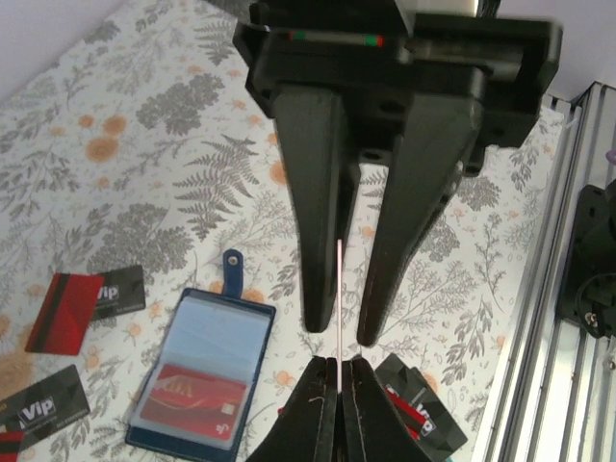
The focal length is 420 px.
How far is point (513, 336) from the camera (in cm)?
46.1
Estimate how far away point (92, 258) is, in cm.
46.4
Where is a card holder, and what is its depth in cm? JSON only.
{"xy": [188, 421], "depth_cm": 37.9}
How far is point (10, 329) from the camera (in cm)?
42.2
